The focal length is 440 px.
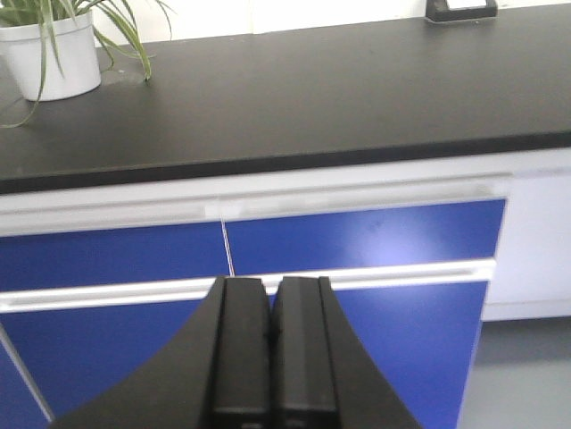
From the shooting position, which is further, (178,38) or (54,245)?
(178,38)

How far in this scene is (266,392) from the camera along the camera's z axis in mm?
80

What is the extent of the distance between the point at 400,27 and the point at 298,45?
0.274 meters

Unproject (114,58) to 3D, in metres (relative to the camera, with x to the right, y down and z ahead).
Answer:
(-0.366, -0.310, 1.012)

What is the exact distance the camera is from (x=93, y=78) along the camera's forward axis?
0.783 meters

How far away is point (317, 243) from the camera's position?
58.7cm

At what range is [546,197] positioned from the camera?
1.041 metres

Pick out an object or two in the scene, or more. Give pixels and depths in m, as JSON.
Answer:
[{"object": "white pot", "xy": [53, 58], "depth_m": 0.713}]

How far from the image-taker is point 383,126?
0.549 meters

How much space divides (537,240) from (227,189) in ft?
3.362

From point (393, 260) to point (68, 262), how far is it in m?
0.440

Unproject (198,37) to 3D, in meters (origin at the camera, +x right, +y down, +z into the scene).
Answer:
(-0.199, -0.407, 1.152)

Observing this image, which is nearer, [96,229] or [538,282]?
[96,229]

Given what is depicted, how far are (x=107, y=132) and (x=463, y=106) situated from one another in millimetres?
480

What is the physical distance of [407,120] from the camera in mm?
559

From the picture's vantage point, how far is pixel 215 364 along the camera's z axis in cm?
8.4

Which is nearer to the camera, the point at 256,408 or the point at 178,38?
the point at 256,408

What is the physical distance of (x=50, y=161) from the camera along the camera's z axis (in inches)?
21.25
